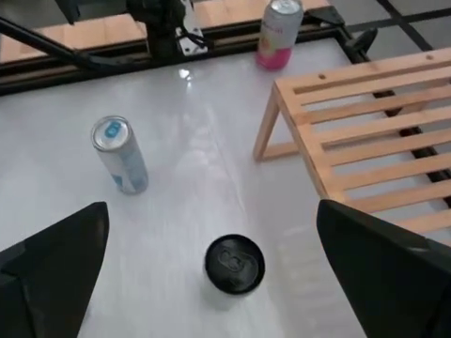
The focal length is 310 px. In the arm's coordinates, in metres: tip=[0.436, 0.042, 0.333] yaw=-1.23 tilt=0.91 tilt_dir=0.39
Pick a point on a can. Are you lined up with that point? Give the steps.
Can: at (113, 135)
Going straight down, the gripper lands at: (211, 319)
Gap right in the image ≈ -0.112 m
Gap up in the image ≈ 0.192 m
Image right, in the arm's axes = (cos(yaw), sin(yaw)) = (cos(-1.23), sin(-1.23)) = (0.334, -0.942)
Image up, in the arm's axes = (-sin(yaw), cos(yaw)) = (0.942, 0.334)
Move = gap right × image right + gap up × image up = -0.112 × (0.334, -0.942) + 0.192 × (0.942, 0.334) = (0.143, 0.170) m
New position = tip + move = (0.436, 0.042) + (0.143, 0.170) = (0.579, 0.212) m
Length of the move = √(0.143² + 0.170²) = 0.222 m
Lined up (within 0.02 m)? 0.222 ≥ 0.02, so no
